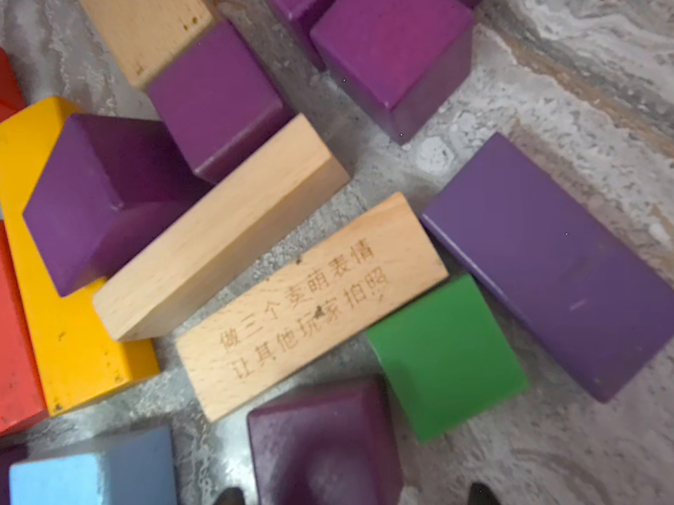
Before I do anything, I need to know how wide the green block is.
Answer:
Approx. 30 millimeters
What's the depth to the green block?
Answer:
Approx. 118 millimeters
